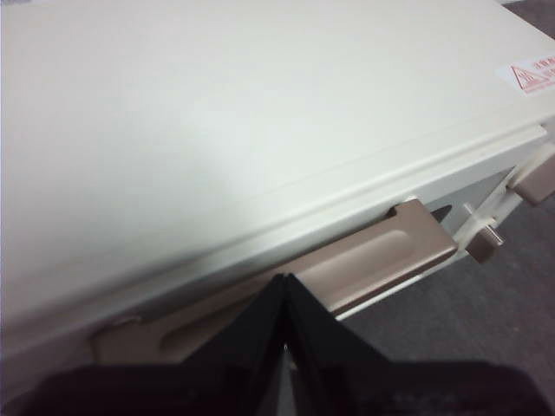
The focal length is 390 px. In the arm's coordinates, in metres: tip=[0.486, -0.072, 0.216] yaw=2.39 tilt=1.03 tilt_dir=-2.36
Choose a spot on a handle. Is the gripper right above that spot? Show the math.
Handle: pixel (373, 260)
Where the gripper would land: (287, 303)
Offset right in the picture: about 0.031 m
Offset up in the picture: about 0.018 m
Picture right, in the arm's axes = (cos(yaw), sin(yaw)) = (cos(2.39), sin(2.39)) = (-0.731, 0.683)
Picture up, in the arm's axes = (-sin(yaw), cos(yaw)) = (-0.683, -0.731)
Move = offset right * picture right + offset up * picture up = 0.031 * (-0.731, 0.683) + 0.018 * (-0.683, -0.731) = (-0.035, 0.008) m
New position = tip + move = (0.486, -0.072) + (-0.035, 0.008) = (0.451, -0.064) m
Distance to move = sqrt((-0.035)^2 + 0.008^2) = 0.036 m
Lined up (within 0.02 m)? 0.036 >= 0.02, so no
